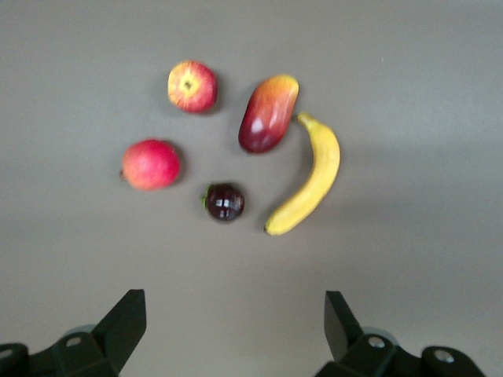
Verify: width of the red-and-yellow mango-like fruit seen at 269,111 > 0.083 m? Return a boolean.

False

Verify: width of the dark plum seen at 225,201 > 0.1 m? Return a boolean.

False

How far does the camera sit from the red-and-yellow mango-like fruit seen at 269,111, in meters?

0.415 m.

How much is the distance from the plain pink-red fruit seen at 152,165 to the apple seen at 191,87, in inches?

4.7 in.

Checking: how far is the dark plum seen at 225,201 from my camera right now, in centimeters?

44.1 cm.

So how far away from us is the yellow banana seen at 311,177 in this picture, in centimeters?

45.4 cm.

